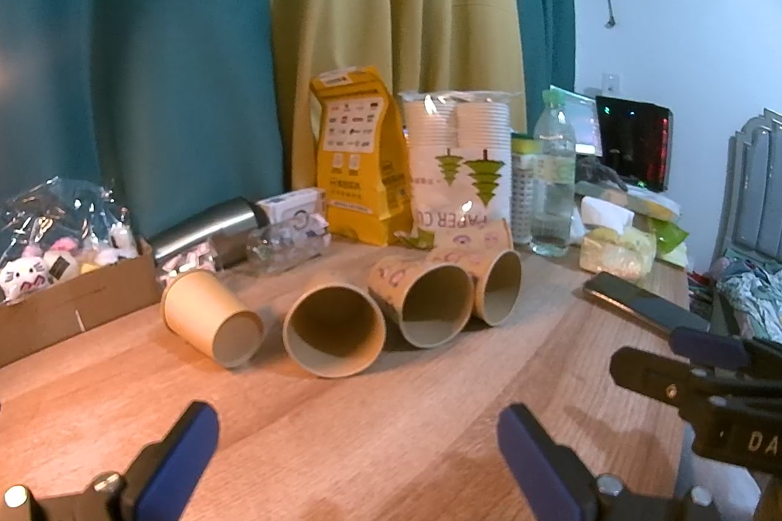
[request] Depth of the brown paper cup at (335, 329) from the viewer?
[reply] Approximately 0.319 meters.
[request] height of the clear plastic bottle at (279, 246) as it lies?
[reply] It stands 0.054 meters high.
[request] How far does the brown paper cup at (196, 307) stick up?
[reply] It stands 0.060 meters high.
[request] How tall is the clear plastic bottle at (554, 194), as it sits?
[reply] It's 0.212 meters tall.
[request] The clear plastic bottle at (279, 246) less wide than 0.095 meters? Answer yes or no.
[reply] Yes.
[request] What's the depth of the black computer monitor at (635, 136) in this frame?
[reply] 1.388 meters.
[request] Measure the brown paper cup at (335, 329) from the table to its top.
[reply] It's 0.069 meters tall.
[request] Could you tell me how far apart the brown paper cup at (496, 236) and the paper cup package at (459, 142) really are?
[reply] I'd say 0.147 meters.
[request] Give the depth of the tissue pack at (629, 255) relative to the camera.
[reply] 0.370 meters or so.
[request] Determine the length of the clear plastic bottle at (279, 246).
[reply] Best guess, 0.116 meters.
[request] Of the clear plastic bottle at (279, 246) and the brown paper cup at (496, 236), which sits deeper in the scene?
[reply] The clear plastic bottle sits farther back.
